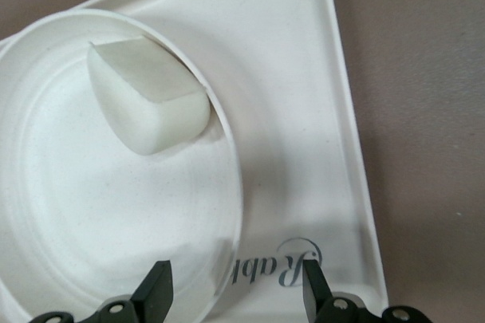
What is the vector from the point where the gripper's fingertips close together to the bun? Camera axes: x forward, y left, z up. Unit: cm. [-2.3, 3.9, 8.7]
